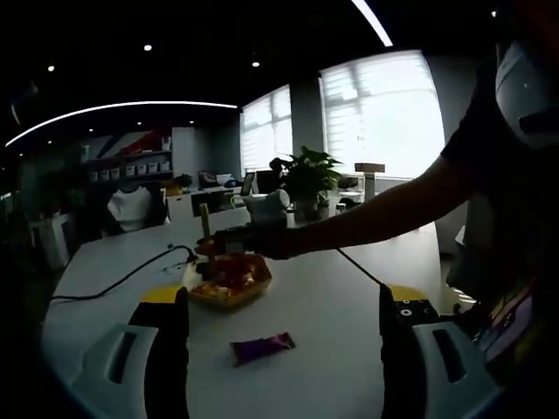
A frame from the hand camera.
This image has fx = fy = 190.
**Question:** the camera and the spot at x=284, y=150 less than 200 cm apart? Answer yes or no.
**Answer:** no

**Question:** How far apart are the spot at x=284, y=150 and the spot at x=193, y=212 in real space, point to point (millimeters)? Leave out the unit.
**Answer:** 1890

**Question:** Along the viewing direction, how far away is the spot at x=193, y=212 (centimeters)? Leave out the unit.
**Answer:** 268.5

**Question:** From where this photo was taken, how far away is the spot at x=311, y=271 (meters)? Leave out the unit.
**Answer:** 0.430

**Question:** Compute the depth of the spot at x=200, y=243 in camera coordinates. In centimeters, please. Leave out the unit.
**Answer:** 34.0

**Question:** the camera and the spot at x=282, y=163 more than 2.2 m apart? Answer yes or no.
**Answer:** no

